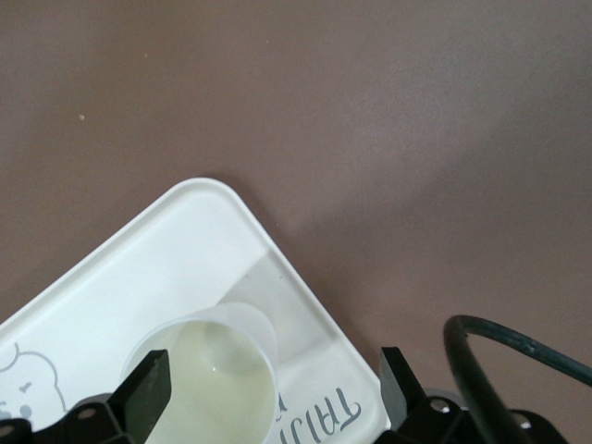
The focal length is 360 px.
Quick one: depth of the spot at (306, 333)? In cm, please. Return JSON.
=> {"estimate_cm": 24.6}
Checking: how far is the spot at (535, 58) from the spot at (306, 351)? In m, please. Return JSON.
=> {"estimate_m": 0.254}
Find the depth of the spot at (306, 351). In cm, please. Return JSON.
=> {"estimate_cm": 24.6}
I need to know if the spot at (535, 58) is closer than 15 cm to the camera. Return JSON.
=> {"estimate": false}
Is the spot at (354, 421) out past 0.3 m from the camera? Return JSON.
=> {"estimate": false}
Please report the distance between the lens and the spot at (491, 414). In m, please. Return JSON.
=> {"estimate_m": 0.091}
